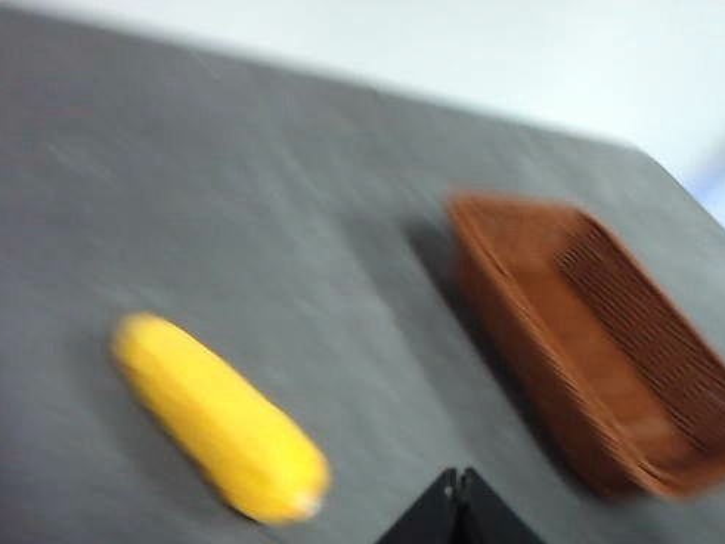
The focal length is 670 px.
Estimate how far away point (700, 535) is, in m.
0.488
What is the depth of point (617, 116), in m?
1.046
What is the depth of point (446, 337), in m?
0.509
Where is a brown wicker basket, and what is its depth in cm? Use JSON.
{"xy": [646, 410], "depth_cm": 56.4}
